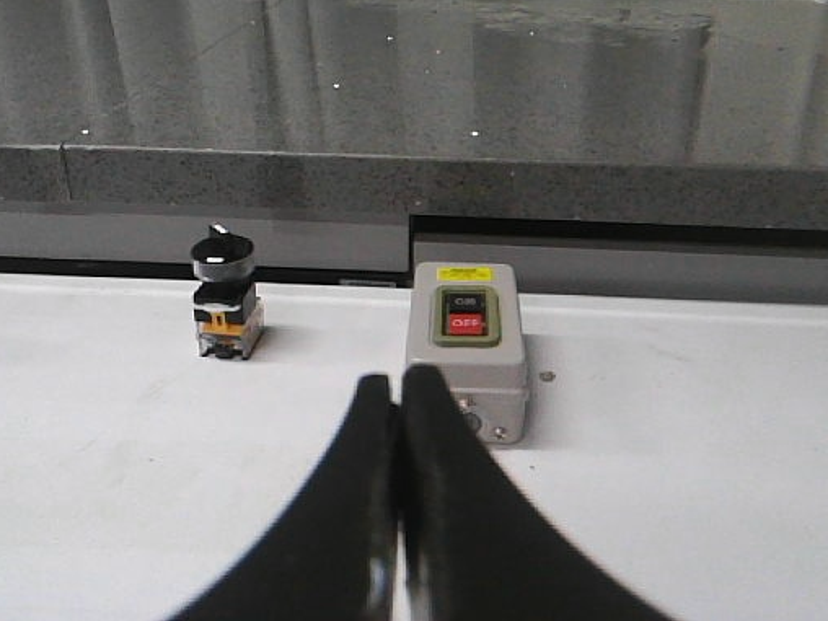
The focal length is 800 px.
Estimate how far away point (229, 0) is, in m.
1.03
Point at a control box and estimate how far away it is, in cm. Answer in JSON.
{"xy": [465, 320], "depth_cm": 40.3}
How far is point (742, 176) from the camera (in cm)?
47.3
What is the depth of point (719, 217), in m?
0.48
